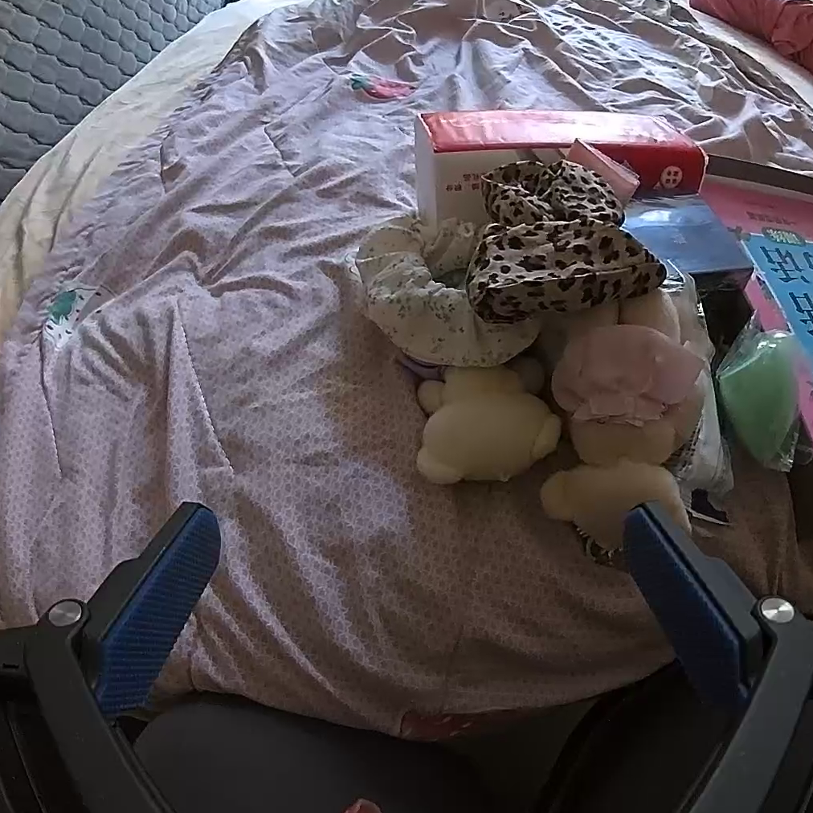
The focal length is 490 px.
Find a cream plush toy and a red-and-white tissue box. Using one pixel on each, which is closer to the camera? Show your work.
Cream plush toy: at (485, 428), depth ≈ 20.0 cm
Red-and-white tissue box: at (459, 145), depth ≈ 24.7 cm
Comparison: 20.0 < 24.7
Answer: cream plush toy
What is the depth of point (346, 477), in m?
0.212
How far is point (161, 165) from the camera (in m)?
0.374
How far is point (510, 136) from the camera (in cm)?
25.3
